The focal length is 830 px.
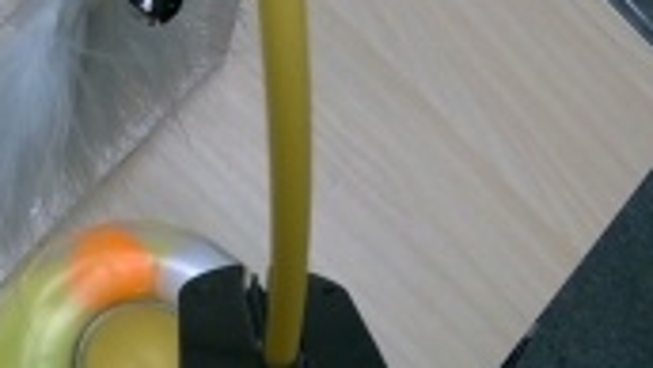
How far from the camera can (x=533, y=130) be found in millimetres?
468

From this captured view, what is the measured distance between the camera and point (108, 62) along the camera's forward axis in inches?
15.15

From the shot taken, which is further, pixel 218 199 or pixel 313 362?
pixel 218 199

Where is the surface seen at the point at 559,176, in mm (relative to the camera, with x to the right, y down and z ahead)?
(121, -2, 468)

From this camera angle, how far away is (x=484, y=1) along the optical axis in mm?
473

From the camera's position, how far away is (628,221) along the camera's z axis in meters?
1.29

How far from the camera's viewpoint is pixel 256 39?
1.382 feet

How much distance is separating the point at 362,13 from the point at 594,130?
0.469ft

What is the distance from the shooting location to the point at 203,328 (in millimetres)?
95

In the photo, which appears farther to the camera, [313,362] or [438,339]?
[438,339]

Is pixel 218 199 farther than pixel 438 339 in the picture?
No

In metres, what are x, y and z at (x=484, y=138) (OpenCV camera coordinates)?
(0.079, -0.022, 0.456)

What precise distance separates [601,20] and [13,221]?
0.34 meters

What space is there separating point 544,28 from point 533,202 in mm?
97

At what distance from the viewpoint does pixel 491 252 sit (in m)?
0.44

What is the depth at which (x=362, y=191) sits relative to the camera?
1.395ft

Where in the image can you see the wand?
(282, 77)

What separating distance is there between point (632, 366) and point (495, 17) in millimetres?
921
